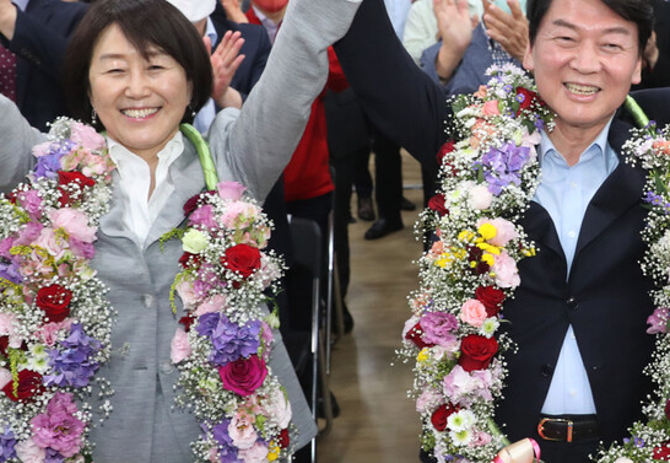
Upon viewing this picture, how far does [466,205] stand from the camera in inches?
75.9

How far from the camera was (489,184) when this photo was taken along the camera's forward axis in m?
1.91

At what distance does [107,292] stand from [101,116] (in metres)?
0.37

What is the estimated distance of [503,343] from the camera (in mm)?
1930

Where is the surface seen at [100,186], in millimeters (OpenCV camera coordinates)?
(-470, -92, 1993)

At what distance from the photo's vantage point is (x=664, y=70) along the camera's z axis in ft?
14.2

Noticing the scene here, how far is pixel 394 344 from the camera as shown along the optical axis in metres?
5.21

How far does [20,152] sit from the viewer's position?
2.02 meters

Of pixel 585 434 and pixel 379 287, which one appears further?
pixel 379 287

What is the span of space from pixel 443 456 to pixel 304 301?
1.95 m

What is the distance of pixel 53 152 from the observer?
199cm

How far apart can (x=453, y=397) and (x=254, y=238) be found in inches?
19.8

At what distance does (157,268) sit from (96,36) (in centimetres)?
50

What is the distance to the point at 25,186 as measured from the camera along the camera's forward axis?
2.02 meters

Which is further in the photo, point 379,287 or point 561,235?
point 379,287

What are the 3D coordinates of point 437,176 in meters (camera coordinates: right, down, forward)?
(0.22, -0.12, 2.11)

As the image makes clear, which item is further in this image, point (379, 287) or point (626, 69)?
point (379, 287)

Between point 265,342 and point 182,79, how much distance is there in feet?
1.87

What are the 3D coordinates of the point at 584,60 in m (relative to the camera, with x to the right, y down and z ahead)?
(0.47, -0.32, 1.85)

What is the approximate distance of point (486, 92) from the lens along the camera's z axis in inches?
81.5

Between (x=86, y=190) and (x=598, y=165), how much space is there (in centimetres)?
103
